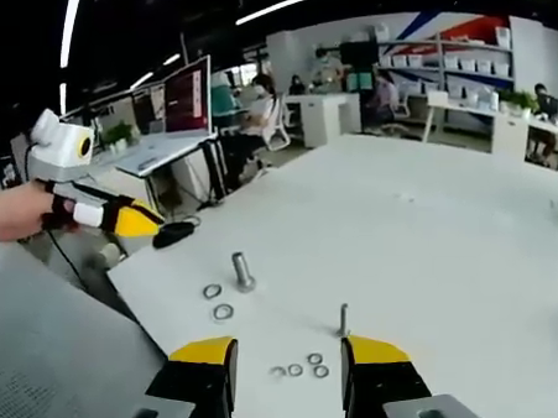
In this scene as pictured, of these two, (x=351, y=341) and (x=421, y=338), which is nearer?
(x=351, y=341)

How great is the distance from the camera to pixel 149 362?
29.1 cm

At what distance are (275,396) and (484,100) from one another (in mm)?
3448

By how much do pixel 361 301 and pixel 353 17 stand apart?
6177mm

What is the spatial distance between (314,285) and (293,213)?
241 mm

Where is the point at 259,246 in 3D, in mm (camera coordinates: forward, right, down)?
(510, -39, 74)

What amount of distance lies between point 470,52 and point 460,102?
2514 millimetres

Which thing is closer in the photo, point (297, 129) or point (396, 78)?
point (297, 129)

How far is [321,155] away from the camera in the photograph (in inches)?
38.79

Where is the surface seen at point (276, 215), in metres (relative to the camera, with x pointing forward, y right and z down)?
(0.612, -0.005, 0.016)

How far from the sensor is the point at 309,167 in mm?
874

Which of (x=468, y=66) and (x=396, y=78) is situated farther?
(x=396, y=78)

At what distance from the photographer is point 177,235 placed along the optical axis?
57.6 centimetres

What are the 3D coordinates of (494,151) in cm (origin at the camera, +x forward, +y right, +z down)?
(202.7, 226.5, -64.9)

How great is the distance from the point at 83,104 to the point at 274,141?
4275 mm

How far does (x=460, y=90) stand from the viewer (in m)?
3.75

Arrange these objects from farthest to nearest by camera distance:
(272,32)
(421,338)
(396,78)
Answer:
(272,32)
(396,78)
(421,338)

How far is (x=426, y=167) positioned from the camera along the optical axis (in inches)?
29.61

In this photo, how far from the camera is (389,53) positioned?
14.794 ft

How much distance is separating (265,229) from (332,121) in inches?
132.85

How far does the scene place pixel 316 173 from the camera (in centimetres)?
82.1

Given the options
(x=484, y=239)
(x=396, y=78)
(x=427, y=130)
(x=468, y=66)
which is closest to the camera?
(x=484, y=239)

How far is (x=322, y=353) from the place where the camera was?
0.926ft
